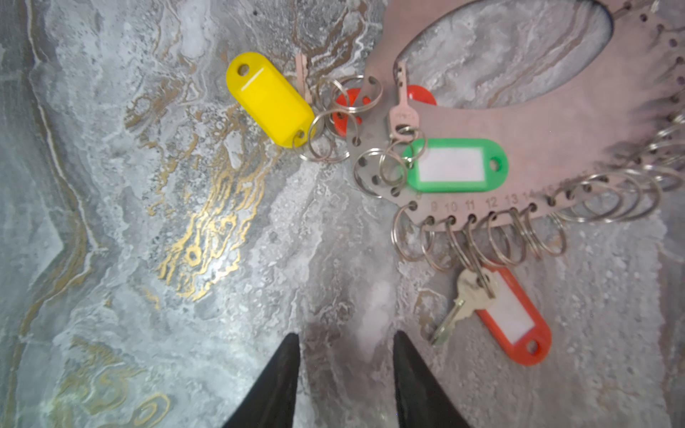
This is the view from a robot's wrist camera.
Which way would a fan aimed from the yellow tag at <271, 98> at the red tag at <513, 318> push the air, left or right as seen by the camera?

right

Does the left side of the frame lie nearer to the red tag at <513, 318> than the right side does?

no

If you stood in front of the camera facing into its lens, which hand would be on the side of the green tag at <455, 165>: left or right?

left

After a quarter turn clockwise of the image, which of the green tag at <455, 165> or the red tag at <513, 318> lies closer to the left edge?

the red tag

